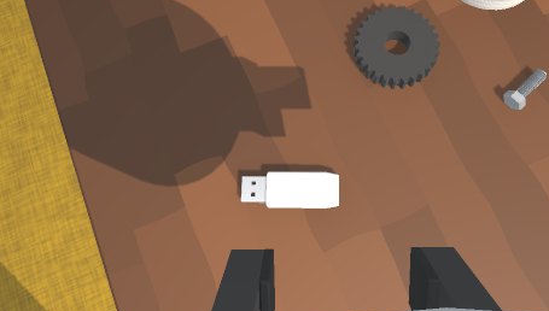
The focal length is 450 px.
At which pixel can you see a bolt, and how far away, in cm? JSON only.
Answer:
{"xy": [524, 91], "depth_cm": 21.0}

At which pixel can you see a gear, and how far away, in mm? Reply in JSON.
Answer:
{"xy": [402, 31], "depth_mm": 221}

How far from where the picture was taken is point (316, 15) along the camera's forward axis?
23.8 centimetres

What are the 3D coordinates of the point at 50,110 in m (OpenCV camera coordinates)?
(-0.464, -0.097, 0.959)

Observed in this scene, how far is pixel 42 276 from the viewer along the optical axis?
879mm

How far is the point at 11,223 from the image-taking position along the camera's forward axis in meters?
0.909

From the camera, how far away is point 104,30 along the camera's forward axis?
248 mm

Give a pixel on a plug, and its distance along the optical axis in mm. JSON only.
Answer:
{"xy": [292, 189], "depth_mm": 209}

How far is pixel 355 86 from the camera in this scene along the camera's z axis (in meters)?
0.227

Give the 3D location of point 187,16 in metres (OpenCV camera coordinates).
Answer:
(-0.047, -0.077, 0.245)

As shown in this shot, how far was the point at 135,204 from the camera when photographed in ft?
0.733

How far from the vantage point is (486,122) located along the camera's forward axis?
216 millimetres

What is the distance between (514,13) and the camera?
0.227 meters
